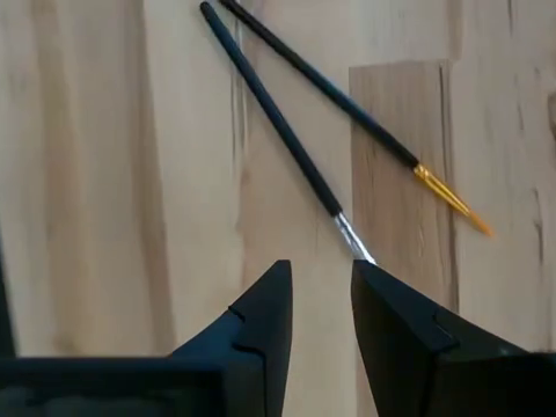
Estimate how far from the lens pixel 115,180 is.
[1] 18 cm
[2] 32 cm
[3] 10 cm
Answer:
1
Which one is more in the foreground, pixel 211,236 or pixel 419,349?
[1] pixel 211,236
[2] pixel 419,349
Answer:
2
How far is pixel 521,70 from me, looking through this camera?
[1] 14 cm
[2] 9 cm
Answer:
1
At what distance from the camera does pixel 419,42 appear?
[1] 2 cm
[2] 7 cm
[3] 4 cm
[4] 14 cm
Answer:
4
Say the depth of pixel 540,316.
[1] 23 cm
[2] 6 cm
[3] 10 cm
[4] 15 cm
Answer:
4
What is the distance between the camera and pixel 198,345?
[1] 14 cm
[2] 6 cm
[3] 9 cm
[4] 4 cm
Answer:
2
